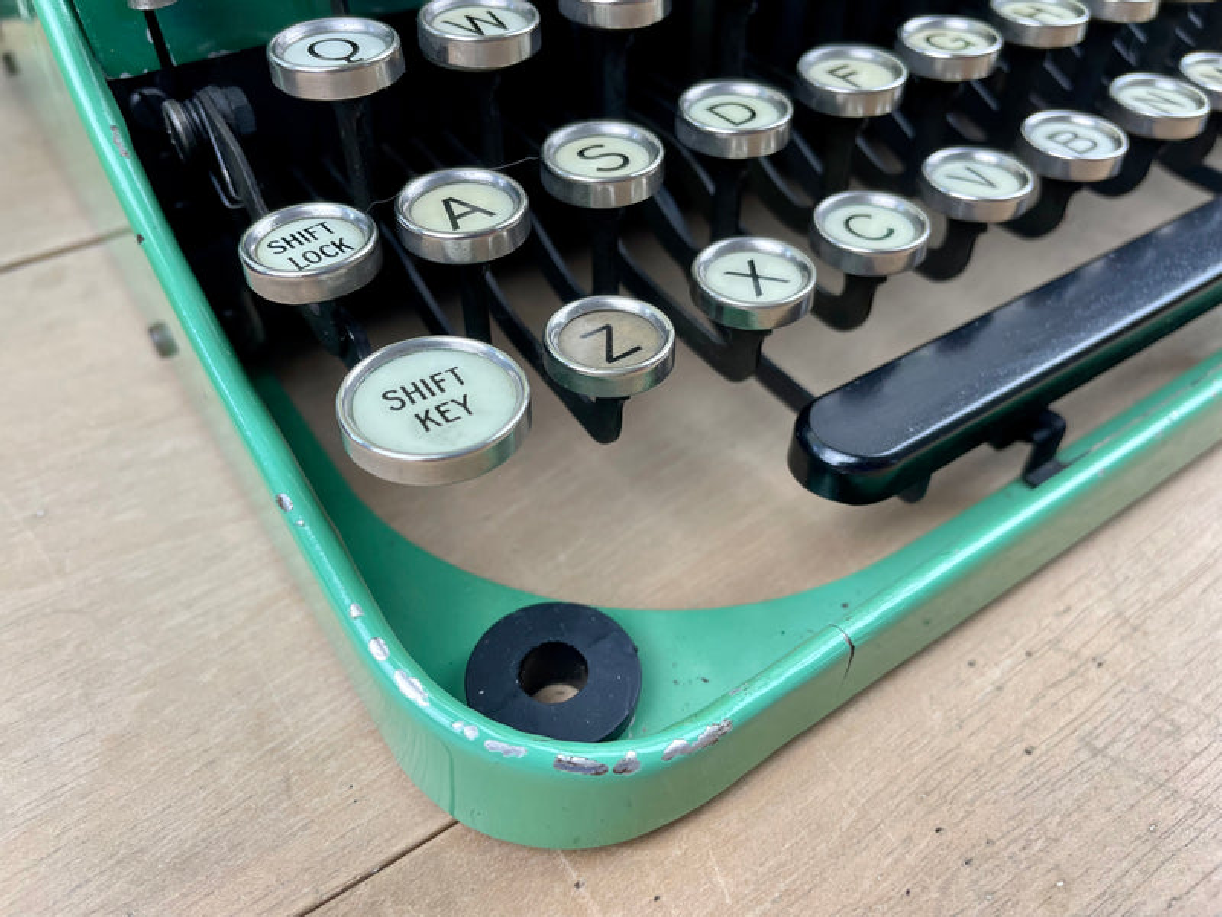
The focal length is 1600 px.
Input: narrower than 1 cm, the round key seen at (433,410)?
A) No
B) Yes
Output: A
